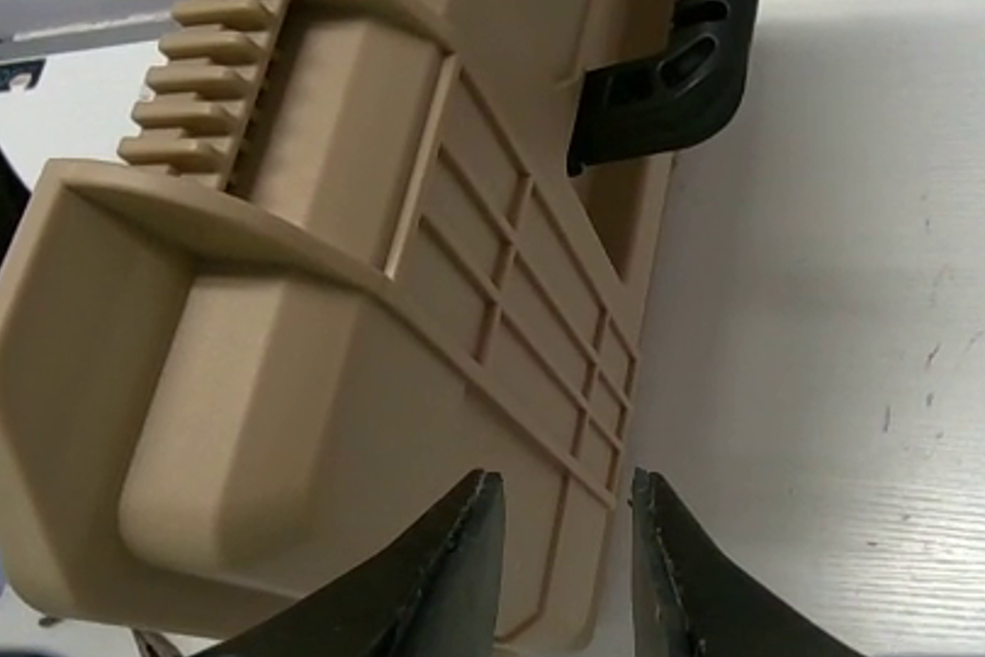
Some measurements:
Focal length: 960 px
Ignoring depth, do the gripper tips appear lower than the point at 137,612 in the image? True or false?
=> False.
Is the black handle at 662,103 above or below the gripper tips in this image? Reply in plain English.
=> The black handle at 662,103 appears above the gripper tips in the image.
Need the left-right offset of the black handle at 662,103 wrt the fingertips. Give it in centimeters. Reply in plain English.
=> Estimate: 2.0cm right.
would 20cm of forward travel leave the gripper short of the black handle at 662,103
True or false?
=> false
